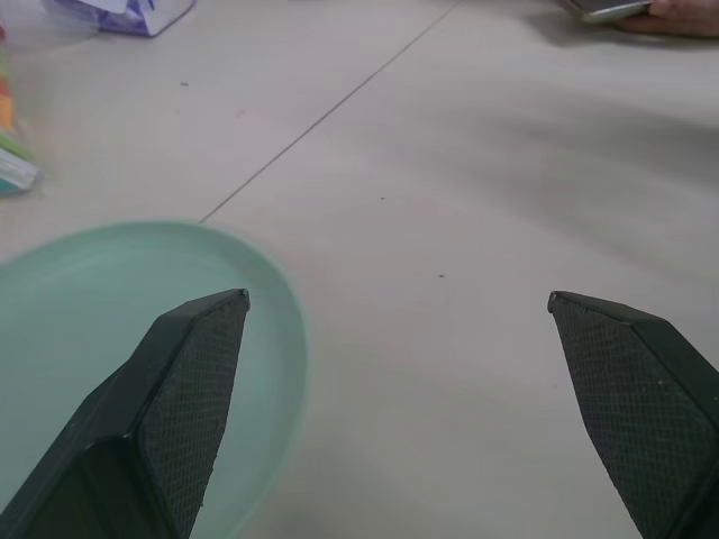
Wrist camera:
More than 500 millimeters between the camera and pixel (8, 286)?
No
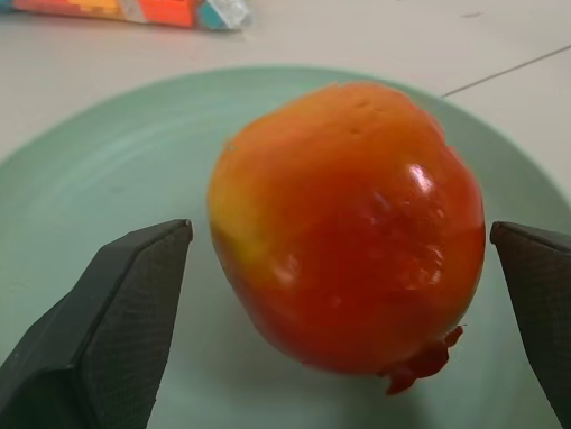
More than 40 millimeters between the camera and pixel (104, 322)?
Yes
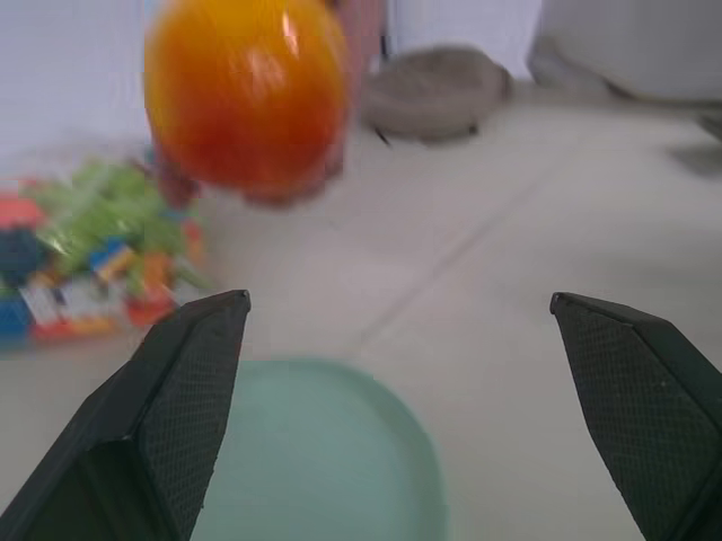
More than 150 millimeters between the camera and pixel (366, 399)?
Yes
